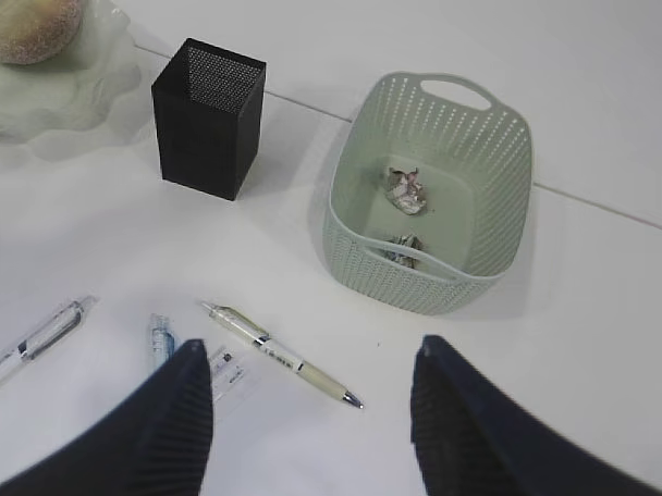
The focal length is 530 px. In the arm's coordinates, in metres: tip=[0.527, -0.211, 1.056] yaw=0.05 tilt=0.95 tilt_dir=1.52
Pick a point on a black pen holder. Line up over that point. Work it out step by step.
Black pen holder: at (208, 91)
Where the gripper would land: (245, 481)
Gap right in the image ≈ -0.052 m
Gap up in the image ≈ 0.327 m
Image right, in the arm's axes = (cos(yaw), sin(yaw)) = (cos(0.05), sin(0.05)) = (0.999, 0.050)
Image up, in the arm's axes = (-sin(yaw), cos(yaw)) = (-0.050, 0.999)
Move = gap right · image right + gap up · image up = -0.052 · (0.999, 0.050) + 0.327 · (-0.050, 0.999) = (-0.068, 0.324) m
Target = tip + move = (0.527, -0.211) + (-0.068, 0.324) = (0.459, 0.113) m
Length of the move = √((-0.068)² + 0.324²) = 0.331 m
Lined up to begin with (within 0.02 m)? 0.331 ≥ 0.02, so no
